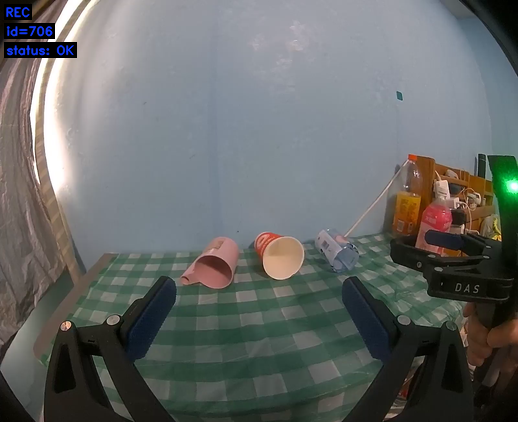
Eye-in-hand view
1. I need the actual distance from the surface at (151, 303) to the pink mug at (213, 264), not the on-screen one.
0.326 m.
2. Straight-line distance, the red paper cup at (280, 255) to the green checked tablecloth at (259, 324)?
0.181 m.
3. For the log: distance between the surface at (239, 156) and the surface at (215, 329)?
0.359 m.
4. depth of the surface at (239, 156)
0.445 m.
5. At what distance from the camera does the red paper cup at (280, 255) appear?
0.426 m.
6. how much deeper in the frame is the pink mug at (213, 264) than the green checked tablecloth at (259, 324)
0.125 m.
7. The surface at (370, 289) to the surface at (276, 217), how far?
0.286 m.
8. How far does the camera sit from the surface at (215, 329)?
0.260 m.
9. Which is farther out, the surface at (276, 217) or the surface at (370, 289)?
The surface at (276, 217).
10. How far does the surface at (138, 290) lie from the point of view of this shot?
0.325 m.
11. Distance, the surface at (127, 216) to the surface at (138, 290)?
0.215 m.
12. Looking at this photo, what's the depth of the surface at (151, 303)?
0.077 m.
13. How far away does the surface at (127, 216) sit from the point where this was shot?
0.441 m.
